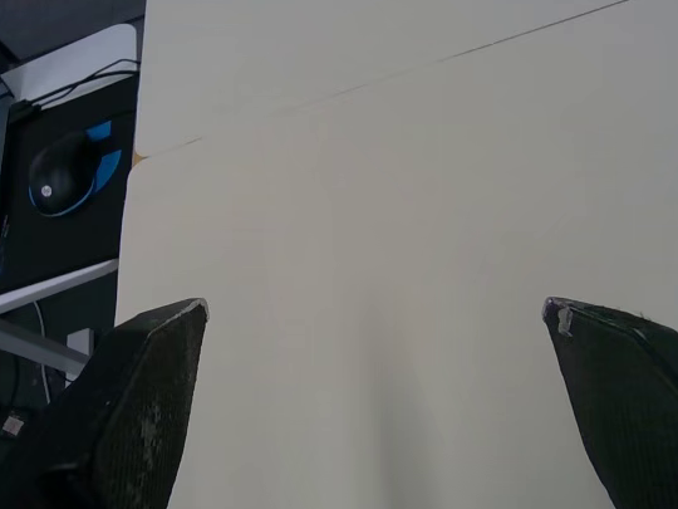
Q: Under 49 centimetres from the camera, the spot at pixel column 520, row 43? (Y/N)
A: Y.
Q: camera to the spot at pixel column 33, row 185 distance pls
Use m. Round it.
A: That's 0.53 metres.
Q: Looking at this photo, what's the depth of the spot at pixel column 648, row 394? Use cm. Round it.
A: 7 centimetres from the camera.
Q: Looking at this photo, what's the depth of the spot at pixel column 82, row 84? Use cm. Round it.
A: The depth is 64 centimetres.
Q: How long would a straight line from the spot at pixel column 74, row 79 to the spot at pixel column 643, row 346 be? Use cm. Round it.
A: About 75 centimetres apart.
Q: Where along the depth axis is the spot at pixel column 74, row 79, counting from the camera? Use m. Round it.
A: Depth: 0.66 metres.
